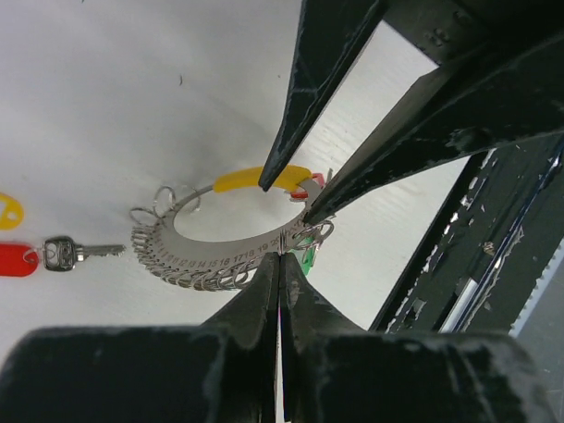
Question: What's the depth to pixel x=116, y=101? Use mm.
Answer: 241 mm.

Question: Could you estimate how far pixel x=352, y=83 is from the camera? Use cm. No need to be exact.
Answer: 27 cm.

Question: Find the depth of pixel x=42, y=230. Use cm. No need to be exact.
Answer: 24 cm.

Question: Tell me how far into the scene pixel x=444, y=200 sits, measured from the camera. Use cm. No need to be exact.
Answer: 30 cm.

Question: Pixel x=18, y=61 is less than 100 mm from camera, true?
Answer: No.

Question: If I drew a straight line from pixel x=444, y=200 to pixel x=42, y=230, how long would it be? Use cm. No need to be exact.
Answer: 31 cm.

